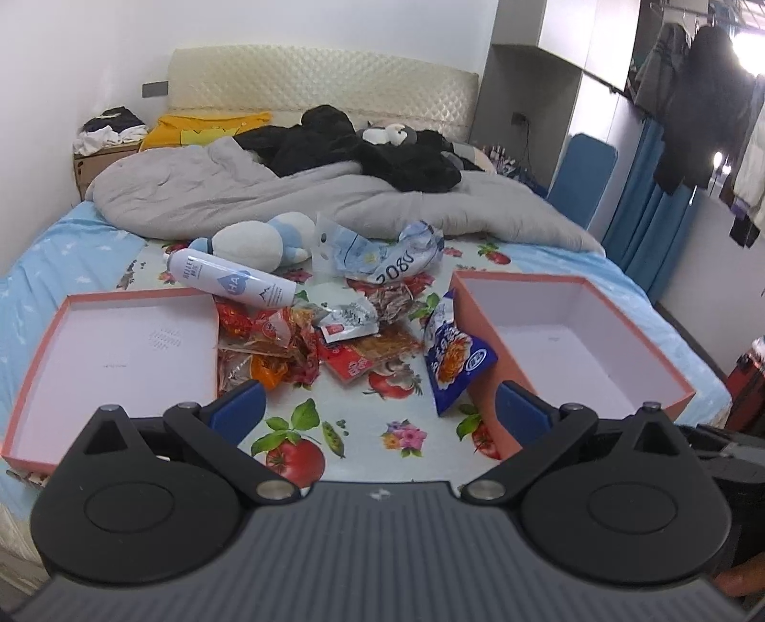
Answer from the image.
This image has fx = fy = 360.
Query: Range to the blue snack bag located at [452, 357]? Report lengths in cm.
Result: It's about 47.5 centimeters away.
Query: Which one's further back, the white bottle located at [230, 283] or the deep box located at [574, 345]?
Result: My answer is the deep box.
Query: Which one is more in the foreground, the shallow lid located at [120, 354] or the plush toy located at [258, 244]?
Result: The shallow lid is nearer the lens.
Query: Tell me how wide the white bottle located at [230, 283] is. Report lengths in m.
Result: The white bottle located at [230, 283]: about 0.056 meters.
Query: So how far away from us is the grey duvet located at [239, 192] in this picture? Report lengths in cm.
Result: Somewhere near 82.2 centimeters.
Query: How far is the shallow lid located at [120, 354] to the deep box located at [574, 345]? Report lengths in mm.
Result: About 805 millimeters apart.
